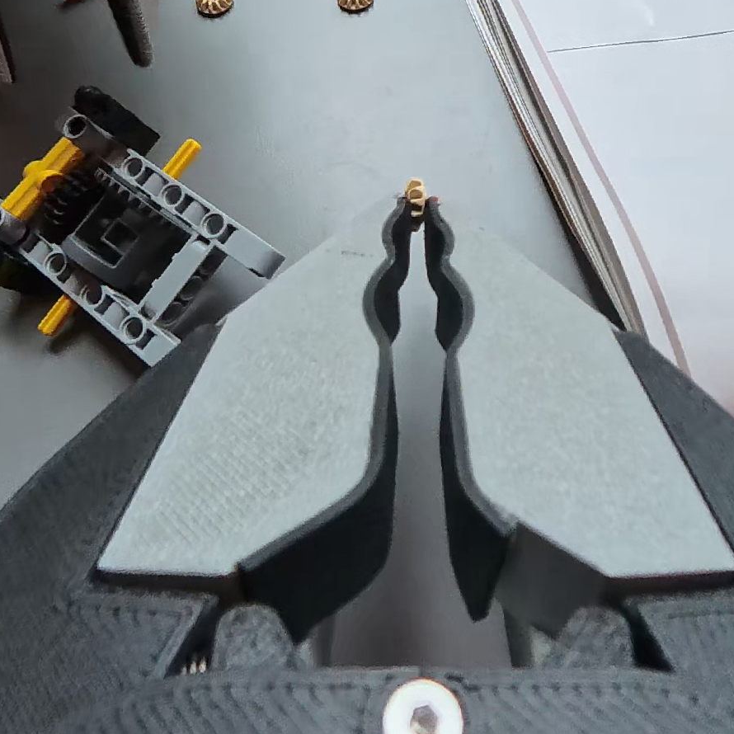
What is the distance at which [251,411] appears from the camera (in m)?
0.085

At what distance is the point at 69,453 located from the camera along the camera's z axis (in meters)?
0.082

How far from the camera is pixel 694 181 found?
0.166 metres

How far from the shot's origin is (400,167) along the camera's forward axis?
7.54 inches

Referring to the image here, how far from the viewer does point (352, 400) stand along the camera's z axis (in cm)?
8.6

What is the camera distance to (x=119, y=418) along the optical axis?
8.5 cm

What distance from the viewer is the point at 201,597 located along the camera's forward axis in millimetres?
69

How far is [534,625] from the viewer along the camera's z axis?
0.076 meters

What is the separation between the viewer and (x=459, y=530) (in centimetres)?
7.9
